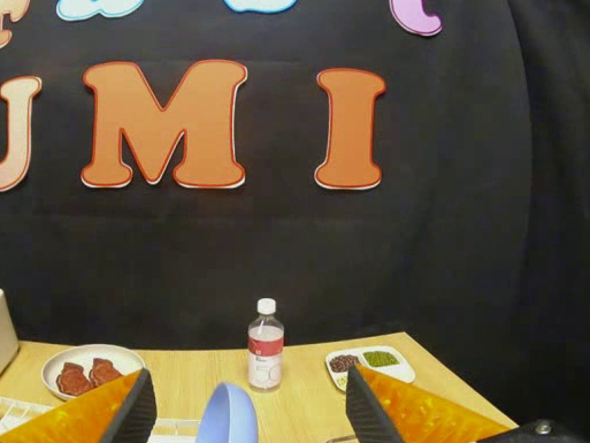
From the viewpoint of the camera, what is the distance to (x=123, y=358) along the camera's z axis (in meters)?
0.608

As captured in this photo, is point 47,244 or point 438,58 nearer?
point 47,244

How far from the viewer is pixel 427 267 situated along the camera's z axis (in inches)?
34.02

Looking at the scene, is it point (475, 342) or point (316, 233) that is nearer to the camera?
point (316, 233)

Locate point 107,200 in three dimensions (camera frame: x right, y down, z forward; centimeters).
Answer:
(-38.3, -4.9, 70.6)

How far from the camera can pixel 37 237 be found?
2.255 ft

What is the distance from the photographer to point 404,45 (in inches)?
30.38

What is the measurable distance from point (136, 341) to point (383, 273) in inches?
23.27

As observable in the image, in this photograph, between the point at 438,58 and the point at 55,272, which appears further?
the point at 438,58

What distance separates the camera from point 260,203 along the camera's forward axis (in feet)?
2.507

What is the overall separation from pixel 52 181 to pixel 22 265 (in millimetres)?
240

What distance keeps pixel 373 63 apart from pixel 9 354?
40.48 inches

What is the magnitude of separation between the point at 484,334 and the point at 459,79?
2.443 ft

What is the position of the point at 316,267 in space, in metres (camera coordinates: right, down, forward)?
(0.049, 0.114, 0.809)

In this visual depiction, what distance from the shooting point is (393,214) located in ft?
2.702

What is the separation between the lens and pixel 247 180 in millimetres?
752

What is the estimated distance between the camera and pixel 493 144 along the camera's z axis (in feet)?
2.678

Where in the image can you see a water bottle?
[266, 346]
